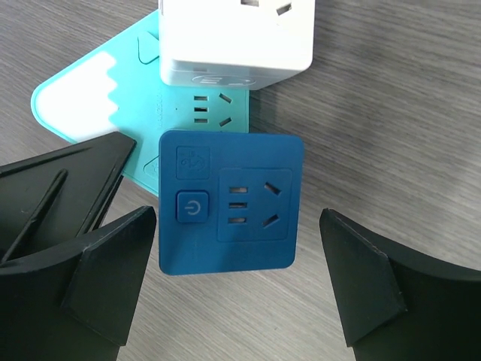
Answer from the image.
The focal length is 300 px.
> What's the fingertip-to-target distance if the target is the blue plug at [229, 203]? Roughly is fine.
19 mm
